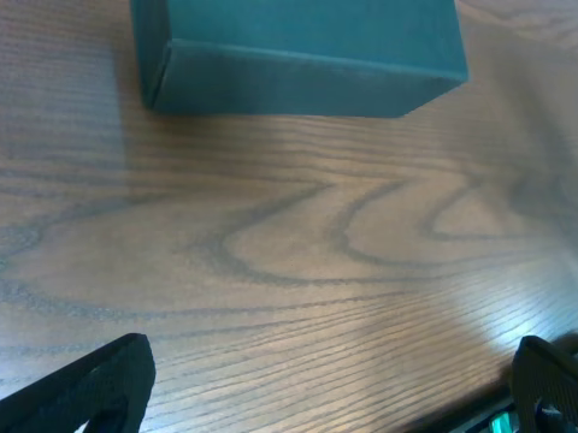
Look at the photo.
1. What's the spacing between the jaw tips and the box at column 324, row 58?
A. 7 in
B. 4 in
C. 12 in
A
